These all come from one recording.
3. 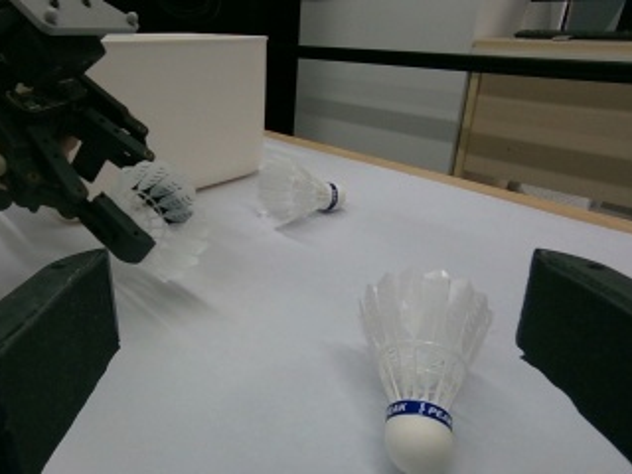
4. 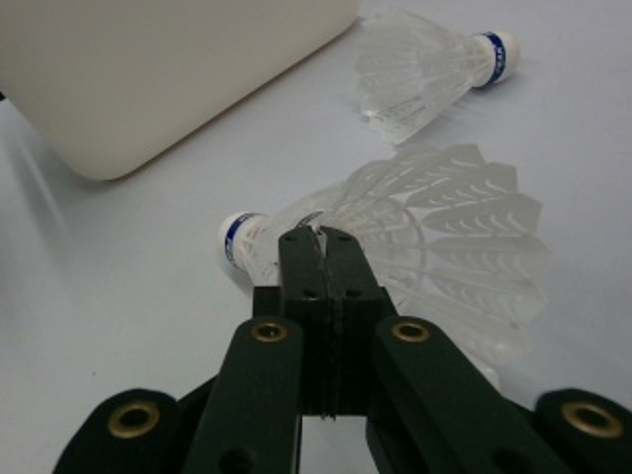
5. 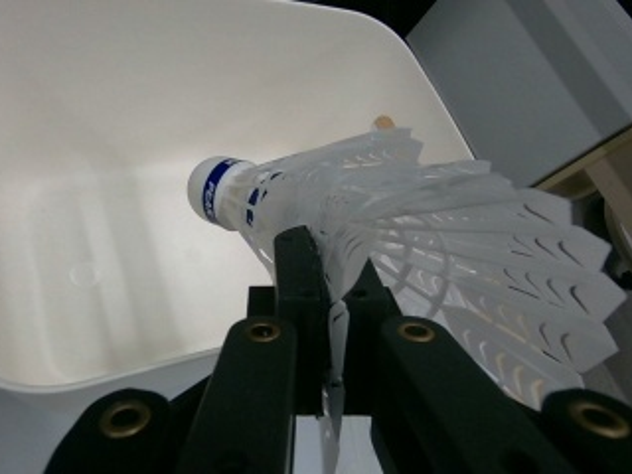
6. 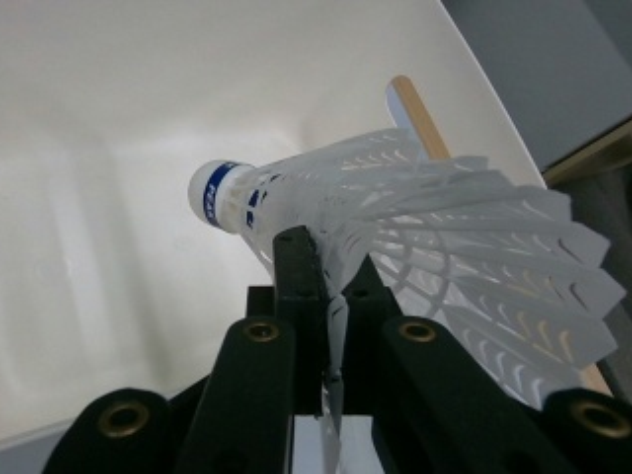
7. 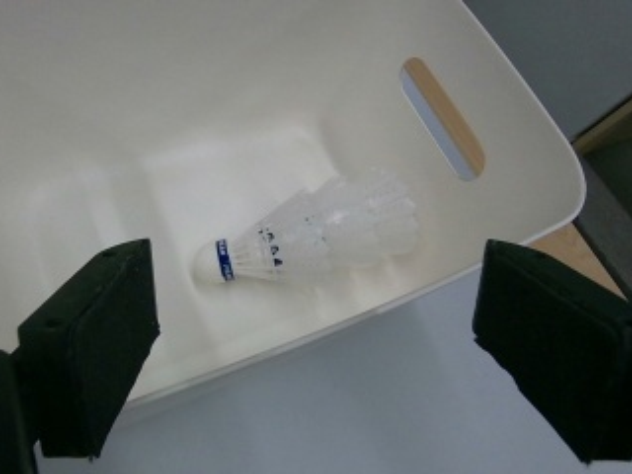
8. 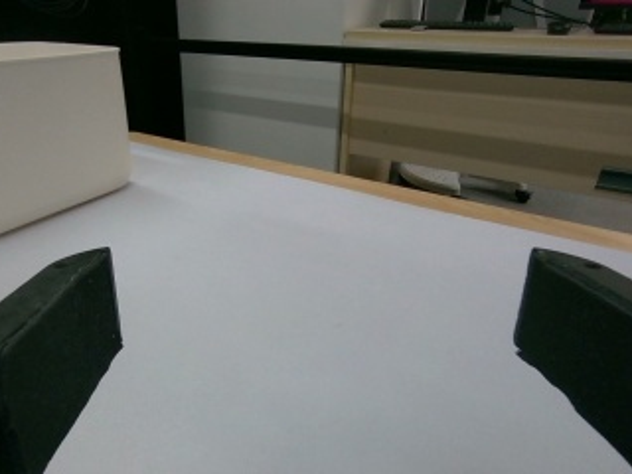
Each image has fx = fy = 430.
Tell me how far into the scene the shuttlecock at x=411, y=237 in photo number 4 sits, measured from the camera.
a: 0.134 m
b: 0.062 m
a
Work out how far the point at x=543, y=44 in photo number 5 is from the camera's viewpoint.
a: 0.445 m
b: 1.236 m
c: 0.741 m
b
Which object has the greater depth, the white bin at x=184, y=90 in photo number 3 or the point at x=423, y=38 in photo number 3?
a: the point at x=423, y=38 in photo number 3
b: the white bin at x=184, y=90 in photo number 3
a
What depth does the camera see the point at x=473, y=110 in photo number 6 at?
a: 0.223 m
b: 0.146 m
a
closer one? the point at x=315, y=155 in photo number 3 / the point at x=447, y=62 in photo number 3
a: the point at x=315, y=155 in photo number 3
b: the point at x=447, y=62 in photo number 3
a
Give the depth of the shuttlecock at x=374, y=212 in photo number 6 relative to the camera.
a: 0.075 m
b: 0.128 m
b
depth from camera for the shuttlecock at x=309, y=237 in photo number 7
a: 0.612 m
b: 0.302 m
b
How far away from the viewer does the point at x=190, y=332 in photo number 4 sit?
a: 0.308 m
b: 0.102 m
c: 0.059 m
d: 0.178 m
d
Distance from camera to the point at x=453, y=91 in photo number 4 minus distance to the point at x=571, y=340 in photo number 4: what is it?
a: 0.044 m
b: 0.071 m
b
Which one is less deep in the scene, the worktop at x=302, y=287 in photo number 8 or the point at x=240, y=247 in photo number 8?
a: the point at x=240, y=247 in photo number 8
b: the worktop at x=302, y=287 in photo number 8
b
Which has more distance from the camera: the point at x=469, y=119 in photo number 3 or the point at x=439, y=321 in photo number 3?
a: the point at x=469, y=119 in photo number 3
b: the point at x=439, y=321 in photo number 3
a
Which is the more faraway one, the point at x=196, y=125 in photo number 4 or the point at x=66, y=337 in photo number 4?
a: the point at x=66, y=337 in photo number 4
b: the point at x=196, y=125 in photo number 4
b
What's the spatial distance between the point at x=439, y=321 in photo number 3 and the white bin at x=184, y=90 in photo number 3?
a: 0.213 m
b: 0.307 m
b
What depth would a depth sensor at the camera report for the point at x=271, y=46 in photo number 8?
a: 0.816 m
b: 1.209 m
b
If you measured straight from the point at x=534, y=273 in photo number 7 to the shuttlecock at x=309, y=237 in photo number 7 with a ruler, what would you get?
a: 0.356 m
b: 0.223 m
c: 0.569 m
b
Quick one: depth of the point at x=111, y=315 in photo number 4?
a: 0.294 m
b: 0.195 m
b
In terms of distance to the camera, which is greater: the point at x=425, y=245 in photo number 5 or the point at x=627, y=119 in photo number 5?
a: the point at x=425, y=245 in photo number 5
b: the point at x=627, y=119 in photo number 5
b
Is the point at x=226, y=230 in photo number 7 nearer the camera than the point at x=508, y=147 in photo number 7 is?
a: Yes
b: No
b
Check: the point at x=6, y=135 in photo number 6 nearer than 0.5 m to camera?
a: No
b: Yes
b
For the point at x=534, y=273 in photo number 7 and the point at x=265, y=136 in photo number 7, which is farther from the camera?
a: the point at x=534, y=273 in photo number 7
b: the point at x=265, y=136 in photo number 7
b
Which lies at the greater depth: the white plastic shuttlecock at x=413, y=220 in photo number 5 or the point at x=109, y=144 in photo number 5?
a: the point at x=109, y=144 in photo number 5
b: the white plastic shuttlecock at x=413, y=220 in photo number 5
a
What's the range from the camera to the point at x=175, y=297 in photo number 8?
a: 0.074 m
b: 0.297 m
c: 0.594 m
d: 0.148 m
b
